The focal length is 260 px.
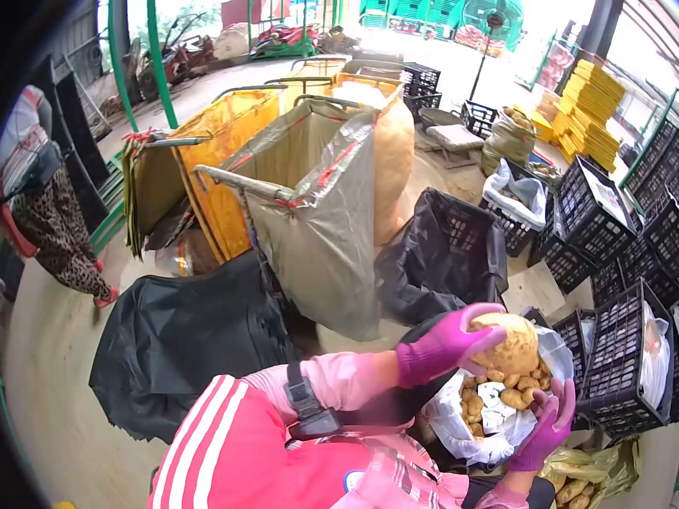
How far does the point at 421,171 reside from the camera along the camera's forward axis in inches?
59.69

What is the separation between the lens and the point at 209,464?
0.130 meters

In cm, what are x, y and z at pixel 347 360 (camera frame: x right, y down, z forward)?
(0.7, 13.3, 30.9)

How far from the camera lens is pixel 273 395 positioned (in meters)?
0.290

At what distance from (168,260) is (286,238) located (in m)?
0.743

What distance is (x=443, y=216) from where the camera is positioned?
1052 mm

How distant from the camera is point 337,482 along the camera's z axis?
0.554 feet

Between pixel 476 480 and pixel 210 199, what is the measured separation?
0.923m

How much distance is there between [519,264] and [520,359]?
1138mm

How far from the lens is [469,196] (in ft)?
4.673

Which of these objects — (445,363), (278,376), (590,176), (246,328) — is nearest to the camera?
(445,363)

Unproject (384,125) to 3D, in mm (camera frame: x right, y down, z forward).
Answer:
(106, -336, 607)

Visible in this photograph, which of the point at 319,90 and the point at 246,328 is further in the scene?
the point at 319,90

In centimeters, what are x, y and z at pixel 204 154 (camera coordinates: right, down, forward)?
(-31.2, -22.9, 50.7)

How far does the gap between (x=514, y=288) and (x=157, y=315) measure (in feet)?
4.881

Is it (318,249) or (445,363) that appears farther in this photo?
(318,249)

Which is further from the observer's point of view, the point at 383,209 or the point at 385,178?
the point at 383,209

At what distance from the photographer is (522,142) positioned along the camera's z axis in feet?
3.927

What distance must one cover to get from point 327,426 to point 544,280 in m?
1.290

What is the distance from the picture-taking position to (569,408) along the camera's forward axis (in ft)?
0.710

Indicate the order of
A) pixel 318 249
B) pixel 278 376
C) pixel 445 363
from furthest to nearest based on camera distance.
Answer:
pixel 318 249 → pixel 278 376 → pixel 445 363

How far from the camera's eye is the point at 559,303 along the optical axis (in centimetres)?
94.1

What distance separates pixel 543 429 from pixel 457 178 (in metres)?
1.636
